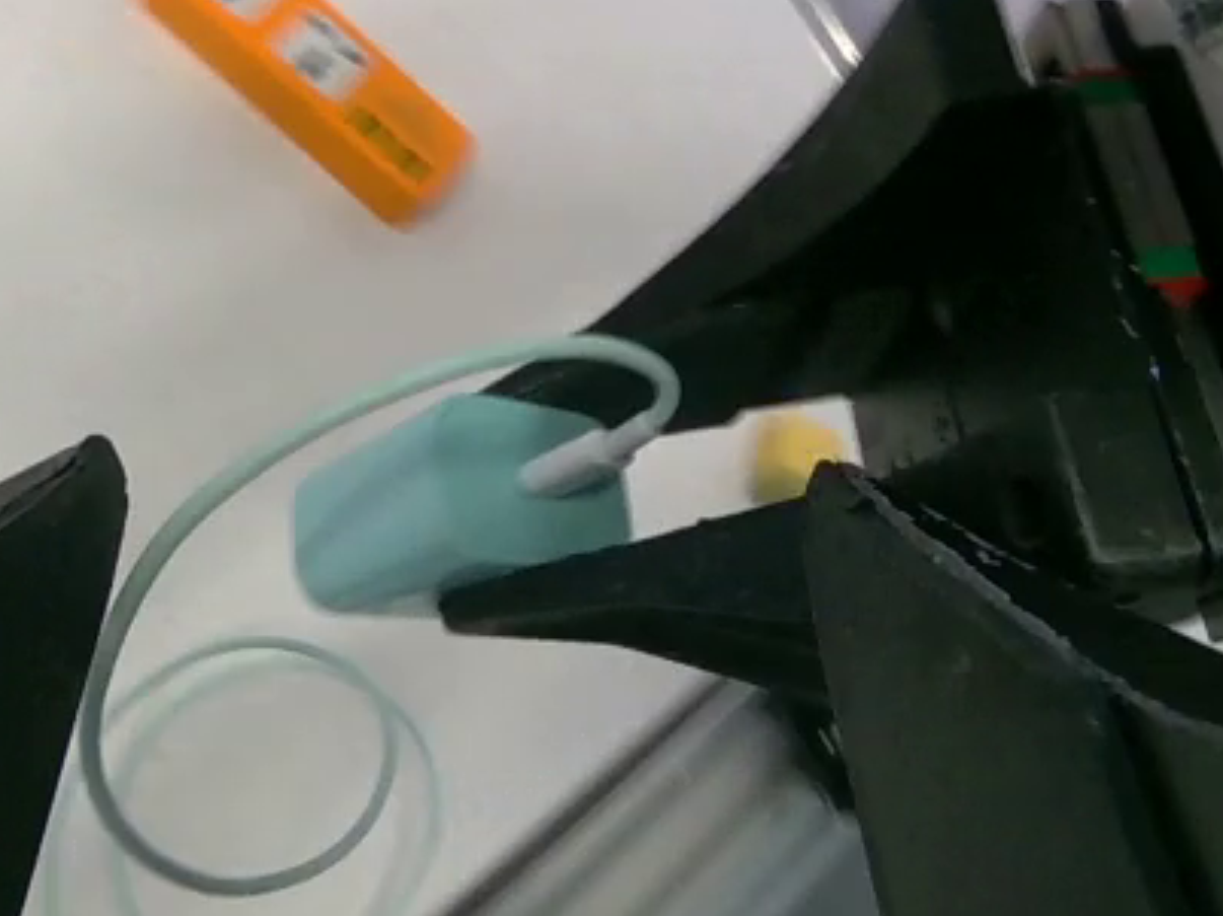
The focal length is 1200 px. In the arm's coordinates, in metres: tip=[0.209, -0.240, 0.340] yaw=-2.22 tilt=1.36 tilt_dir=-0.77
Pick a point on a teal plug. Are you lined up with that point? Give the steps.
Teal plug: pixel (424, 512)
Going straight down, the gripper lands at: (30, 740)
Error right in the picture ≈ 0.013 m
Error up in the picture ≈ 0.008 m
Picture right, in the arm's axes = (cos(yaw), sin(yaw)) = (cos(-2.22), sin(-2.22)) = (-0.605, -0.797)
Picture up, in the arm's axes = (-sin(yaw), cos(yaw)) = (0.797, -0.605)
Move = error right * picture right + error up * picture up = 0.013 * (-0.605, -0.797) + 0.008 * (0.797, -0.605) = (-0.001, -0.015) m
Target = tip + move = (0.209, -0.240) + (-0.001, -0.015) = (0.208, -0.255) m
Distance to move = sqrt((-0.001)^2 + (-0.015)^2) = 0.015 m
Lined up (within 0.02 m)? 0.015 < 0.02, so yes
